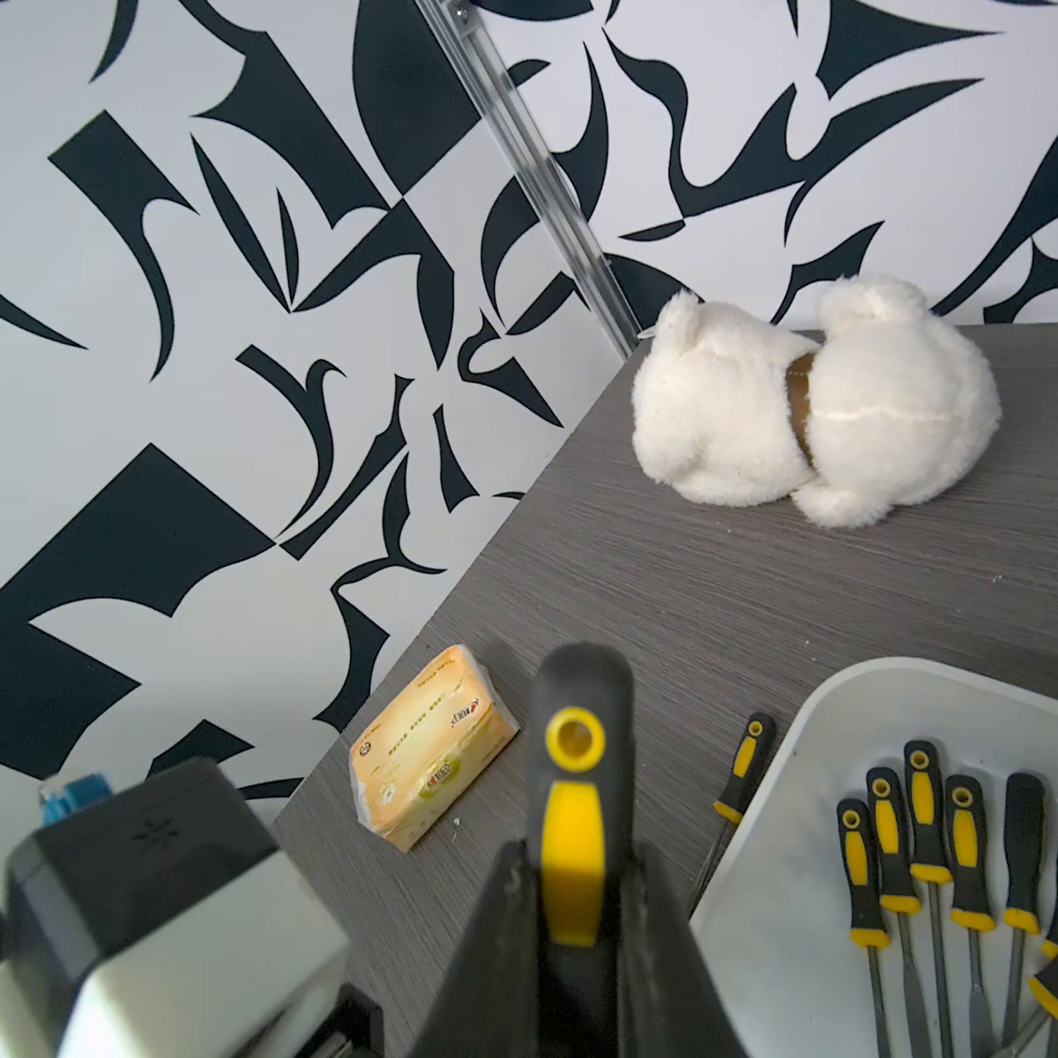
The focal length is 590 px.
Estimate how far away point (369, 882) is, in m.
0.48
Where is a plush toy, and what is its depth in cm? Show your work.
Pixel: (852, 424)
Edge pixels: (635, 420), (996, 390)
Size in pixels = √((996 − 635)² + (420 − 390)²) = 362 px
Real size ≈ 22.4 cm
Depth = focal length × real size / size in pixels = 590 × 22.4 / 362 = 36.5 cm
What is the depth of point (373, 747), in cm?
50.7
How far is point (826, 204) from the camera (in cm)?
50.6
